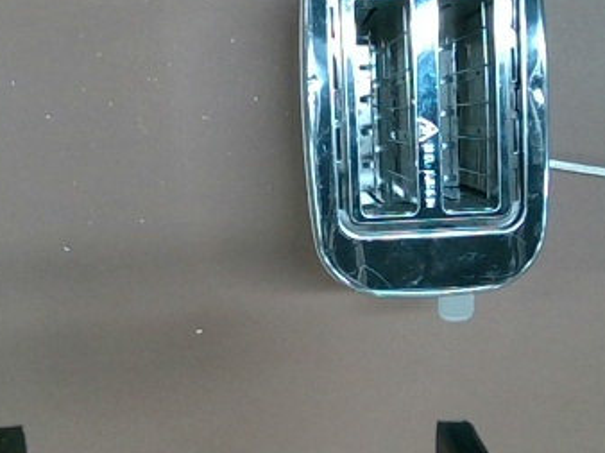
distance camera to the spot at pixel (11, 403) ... 650 mm
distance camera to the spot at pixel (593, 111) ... 615 mm
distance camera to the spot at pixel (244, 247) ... 630 mm
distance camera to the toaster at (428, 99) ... 435 mm
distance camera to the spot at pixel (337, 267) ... 450 mm
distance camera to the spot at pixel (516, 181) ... 448 mm
